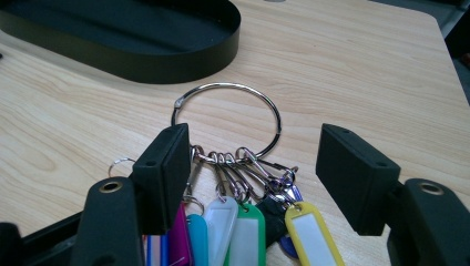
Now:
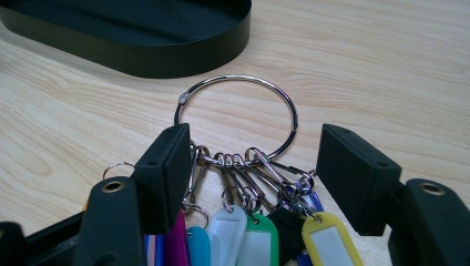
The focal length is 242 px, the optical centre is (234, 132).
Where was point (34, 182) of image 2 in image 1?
[40, 176]
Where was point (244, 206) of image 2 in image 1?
[236, 197]
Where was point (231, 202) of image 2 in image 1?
[223, 194]
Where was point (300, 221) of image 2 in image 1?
[284, 209]
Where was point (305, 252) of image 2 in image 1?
[287, 235]
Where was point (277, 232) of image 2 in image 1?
[264, 218]
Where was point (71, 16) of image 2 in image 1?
[66, 21]
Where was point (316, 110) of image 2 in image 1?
[297, 116]
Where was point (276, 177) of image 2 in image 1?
[263, 173]
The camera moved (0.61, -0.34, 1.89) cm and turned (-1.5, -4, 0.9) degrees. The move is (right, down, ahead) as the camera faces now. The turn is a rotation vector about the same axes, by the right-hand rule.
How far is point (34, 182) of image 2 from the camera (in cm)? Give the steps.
Match in image 1: (40, 176)
Lens distortion: small
Corrected for the turn = (40, 176) rotated by (1.5, 4, -0.9) degrees = (68, 170)
Parallax in x = 68 - 34 = 34 px
Pixels from centre = 68 - 234 = -166 px
Depth = (focal length * move right - pixels from centre * move ahead) / parallax = (242 * 0.61 - (-166) * 1.89) / 34 = (147.62 - (-313.74)) / 34 = 461.36 / 34 = 13.6 cm
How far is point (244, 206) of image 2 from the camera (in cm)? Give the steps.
Match in image 1: (236, 197)
Lens distortion: small
Corrected for the turn = (236, 197) rotated by (1.5, 4, -0.9) degrees = (254, 190)
Parallax in y = 190 - 206 = -16 px
Pixels from centre = 190 - 132 = 58 px
Depth = (focal length * move down - pixels from centre * move ahead) / parallax = (242 * (-0.34) - 58 * 1.89) / (-16) = (-82.28 - 109.62) / (-16) = -191.9 / (-16) = 12.0 cm
